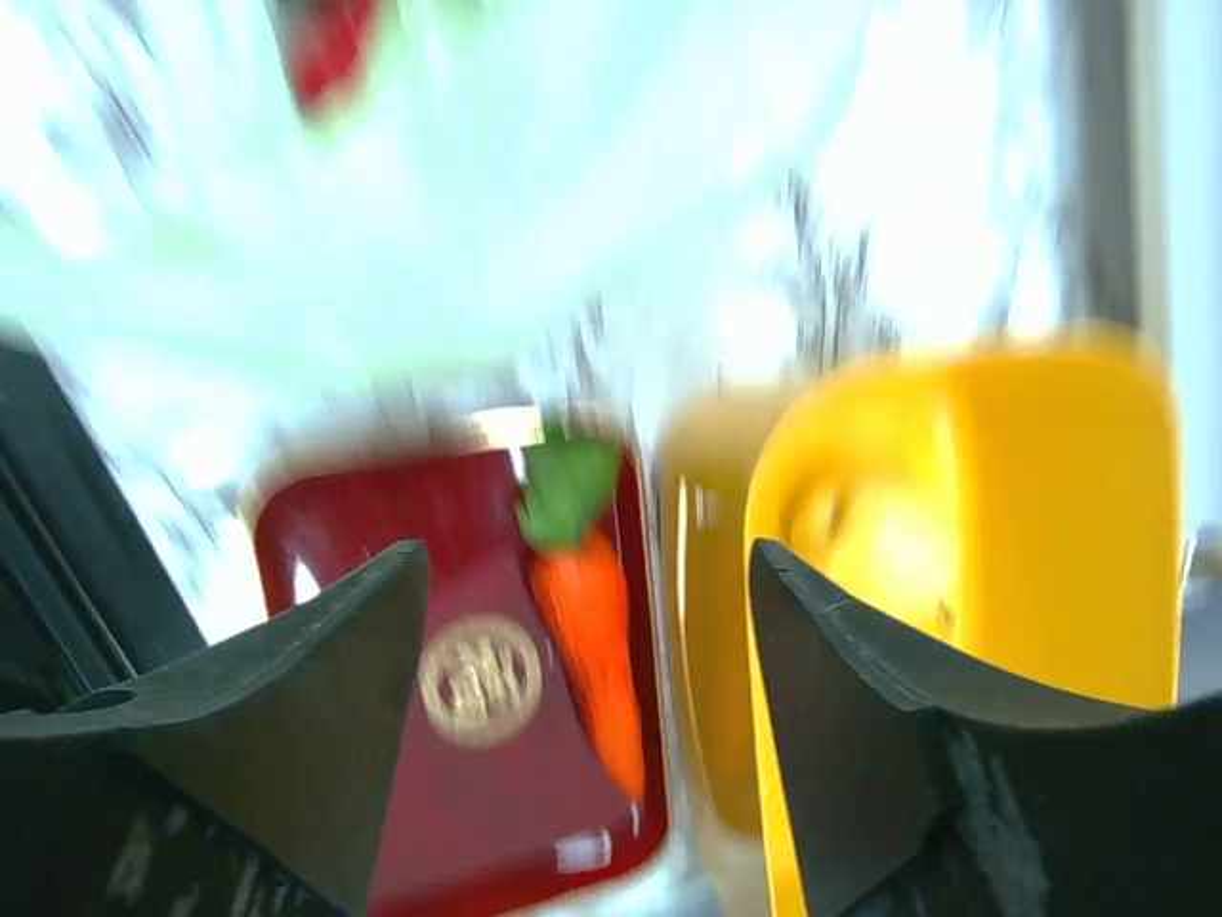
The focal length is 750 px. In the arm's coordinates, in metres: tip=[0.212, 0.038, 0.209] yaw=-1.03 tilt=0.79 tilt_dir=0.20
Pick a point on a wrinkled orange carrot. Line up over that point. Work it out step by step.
Wrinkled orange carrot: pixel (579, 583)
Spot straight below the gripper: (461, 449)
Gap right in the picture ≈ 0.049 m
Gap up in the picture ≈ -0.062 m
Picture right, in the arm's axes = (cos(yaw), sin(yaw)) = (cos(-1.03), sin(-1.03)) = (0.515, -0.857)
Picture up, in the arm's axes = (-sin(yaw), cos(yaw)) = (0.857, 0.515)
Move = gap right × picture right + gap up × picture up = 0.049 × (0.515, -0.857) + (-0.062) × (0.857, 0.515) = (-0.028, -0.074) m
New position = tip + move = (0.212, 0.038) + (-0.028, -0.074) = (0.184, -0.036) m
Length of the move = √((-0.028)² + (-0.074)²) = 0.079 m
Already lined up (within 0.02 m)? 0.079 ≥ 0.02, so no
